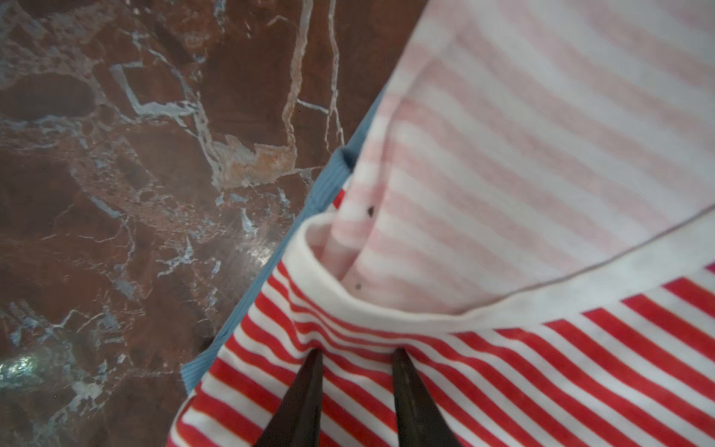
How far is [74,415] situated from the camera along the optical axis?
0.410 ft

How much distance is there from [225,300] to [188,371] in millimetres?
34

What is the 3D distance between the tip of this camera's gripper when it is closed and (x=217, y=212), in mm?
80

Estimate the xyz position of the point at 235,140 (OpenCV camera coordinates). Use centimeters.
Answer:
(-4.8, -3.0, 9.9)

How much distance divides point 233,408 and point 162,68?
122 millimetres

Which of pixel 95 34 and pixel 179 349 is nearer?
pixel 95 34

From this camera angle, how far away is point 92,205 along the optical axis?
105 mm

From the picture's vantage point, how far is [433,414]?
0.07 m

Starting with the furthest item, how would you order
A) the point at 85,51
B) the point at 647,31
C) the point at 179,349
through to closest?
the point at 179,349
the point at 85,51
the point at 647,31

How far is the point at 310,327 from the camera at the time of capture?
0.09 metres

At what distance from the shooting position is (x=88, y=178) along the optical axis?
103 millimetres

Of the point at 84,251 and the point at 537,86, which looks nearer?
the point at 537,86

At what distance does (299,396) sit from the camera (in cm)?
7.1

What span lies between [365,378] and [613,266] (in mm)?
89

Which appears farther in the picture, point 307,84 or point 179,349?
point 179,349

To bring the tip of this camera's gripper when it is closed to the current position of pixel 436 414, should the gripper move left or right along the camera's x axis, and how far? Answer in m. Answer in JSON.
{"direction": "right", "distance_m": 0.021}

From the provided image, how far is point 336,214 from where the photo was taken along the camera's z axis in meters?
0.08

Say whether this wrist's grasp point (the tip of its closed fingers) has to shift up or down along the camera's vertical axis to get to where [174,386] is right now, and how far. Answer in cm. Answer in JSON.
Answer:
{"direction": "down", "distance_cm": 2.4}

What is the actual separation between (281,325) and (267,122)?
0.07 metres

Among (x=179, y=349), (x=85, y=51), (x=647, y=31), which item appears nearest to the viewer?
(x=647, y=31)

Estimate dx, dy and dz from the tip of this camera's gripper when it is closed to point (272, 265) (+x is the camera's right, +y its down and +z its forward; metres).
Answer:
(-0.035, -0.034, 0.009)

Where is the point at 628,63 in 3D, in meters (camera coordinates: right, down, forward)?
(0.081, -0.044, 0.075)

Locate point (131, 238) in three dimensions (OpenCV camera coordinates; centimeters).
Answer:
(-9.7, 0.7, 10.8)

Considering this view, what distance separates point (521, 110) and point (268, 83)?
88mm

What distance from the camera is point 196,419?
93 mm

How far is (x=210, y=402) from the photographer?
92 mm

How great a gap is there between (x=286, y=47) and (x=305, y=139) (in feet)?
0.10
